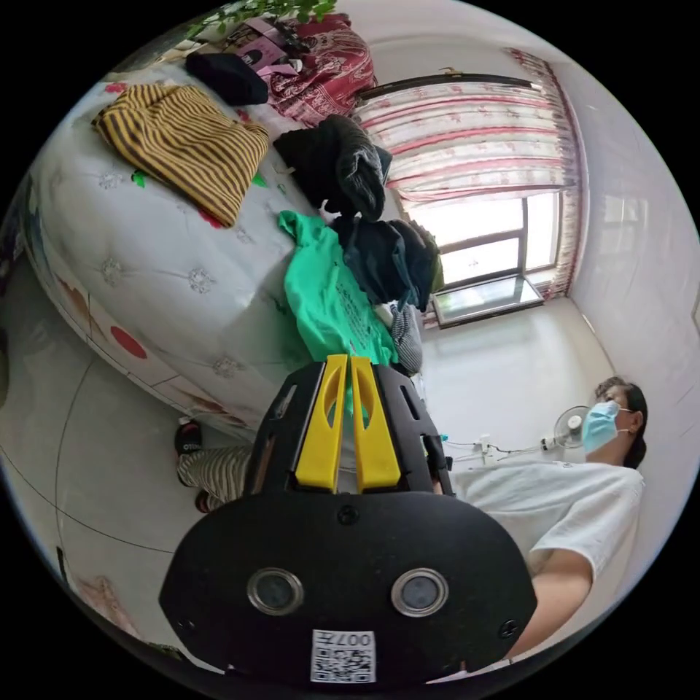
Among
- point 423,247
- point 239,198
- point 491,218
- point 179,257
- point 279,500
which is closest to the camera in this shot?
point 279,500

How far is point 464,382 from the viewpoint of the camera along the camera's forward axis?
8.513 feet

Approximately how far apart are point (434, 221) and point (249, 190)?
2576mm

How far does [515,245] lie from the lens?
216.7 centimetres

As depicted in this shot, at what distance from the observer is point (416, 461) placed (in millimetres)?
65

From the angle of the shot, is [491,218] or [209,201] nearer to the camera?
[209,201]

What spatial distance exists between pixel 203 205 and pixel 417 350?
1237 mm

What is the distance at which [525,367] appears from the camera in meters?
2.251

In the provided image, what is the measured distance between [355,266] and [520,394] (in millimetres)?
2698

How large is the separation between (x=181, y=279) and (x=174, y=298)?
0.095 feet

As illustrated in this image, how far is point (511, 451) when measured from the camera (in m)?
1.912

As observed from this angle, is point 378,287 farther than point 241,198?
Yes

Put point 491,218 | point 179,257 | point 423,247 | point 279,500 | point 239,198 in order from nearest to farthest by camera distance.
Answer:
point 279,500 → point 179,257 → point 239,198 → point 423,247 → point 491,218

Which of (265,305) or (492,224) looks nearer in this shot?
(265,305)

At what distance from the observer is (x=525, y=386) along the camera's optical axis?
2156mm

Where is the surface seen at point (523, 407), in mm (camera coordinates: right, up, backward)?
(2227, -648, -2065)

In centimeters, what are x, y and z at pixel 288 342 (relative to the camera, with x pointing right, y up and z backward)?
(-13.2, 3.1, -41.2)

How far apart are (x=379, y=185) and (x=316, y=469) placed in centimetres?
95.2

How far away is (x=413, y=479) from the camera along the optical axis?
6.0 cm

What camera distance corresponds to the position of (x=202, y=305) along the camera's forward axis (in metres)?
0.246

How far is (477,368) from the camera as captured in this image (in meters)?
2.576

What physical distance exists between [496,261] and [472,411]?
2.257 m

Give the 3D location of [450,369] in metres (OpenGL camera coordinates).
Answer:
(1.409, -0.174, -2.757)
